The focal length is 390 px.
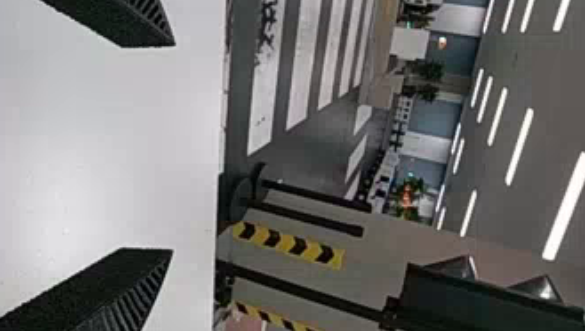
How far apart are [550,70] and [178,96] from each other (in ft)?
20.148

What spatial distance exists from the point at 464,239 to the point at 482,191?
5497 mm

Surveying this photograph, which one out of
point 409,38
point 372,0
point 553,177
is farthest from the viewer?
point 409,38

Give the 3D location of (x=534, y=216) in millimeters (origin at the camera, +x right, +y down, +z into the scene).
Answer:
(2989, 629, 4630)

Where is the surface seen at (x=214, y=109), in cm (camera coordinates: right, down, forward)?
(-13.0, -9.4, 64.7)

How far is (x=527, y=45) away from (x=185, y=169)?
792.6cm

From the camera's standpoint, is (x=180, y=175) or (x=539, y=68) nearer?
(x=180, y=175)

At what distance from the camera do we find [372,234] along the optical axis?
9.592 feet

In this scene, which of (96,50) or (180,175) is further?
(180,175)

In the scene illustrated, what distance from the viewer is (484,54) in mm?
11884

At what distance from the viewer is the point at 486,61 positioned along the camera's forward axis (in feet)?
37.082

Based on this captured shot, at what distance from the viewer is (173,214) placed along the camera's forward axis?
60.8cm

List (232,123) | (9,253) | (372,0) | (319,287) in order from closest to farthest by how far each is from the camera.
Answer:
(9,253)
(232,123)
(319,287)
(372,0)

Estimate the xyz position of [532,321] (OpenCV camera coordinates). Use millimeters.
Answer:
(978, 636, 1542)

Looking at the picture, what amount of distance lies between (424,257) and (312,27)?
2111 mm

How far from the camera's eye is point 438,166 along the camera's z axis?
595.28 inches

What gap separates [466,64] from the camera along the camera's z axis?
13.955m

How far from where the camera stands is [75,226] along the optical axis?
1.427 feet

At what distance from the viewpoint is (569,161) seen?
12.844 ft

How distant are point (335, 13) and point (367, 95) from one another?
9.395 ft

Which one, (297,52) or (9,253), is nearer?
(9,253)

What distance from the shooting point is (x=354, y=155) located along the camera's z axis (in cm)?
761.3

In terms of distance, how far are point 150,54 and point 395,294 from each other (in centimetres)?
238.1
